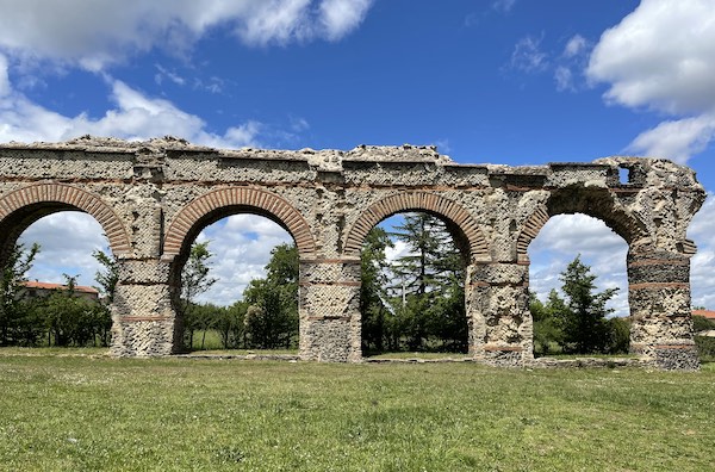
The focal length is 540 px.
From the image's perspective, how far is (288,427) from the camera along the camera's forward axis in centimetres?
525

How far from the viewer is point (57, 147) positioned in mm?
12648

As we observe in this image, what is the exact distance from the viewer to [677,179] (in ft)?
44.9

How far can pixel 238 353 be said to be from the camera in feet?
42.1

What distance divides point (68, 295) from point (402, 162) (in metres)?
17.1

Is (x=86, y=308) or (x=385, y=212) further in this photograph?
(x=86, y=308)

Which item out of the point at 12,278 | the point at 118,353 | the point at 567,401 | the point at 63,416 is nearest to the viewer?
the point at 63,416

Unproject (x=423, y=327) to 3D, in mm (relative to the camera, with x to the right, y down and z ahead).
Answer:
(2349, 3237, 19172)

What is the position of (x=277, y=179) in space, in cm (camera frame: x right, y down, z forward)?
(-193, -136, 1298)

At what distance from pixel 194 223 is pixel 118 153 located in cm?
252

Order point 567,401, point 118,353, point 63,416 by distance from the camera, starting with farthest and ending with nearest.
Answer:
1. point 118,353
2. point 567,401
3. point 63,416

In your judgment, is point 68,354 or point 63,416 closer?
point 63,416

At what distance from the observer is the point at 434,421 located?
5754 millimetres

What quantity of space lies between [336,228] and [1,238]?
321 inches

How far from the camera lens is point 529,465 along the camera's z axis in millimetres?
4395

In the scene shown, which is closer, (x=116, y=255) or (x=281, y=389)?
(x=281, y=389)

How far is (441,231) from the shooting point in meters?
24.4

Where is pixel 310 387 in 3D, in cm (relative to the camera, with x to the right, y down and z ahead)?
(-69, 224, 795)

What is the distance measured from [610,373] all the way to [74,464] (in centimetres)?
1097

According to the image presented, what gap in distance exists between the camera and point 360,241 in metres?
12.8

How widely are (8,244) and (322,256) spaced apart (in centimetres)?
800

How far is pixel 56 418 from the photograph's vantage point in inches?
209

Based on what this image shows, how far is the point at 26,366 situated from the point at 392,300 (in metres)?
13.4
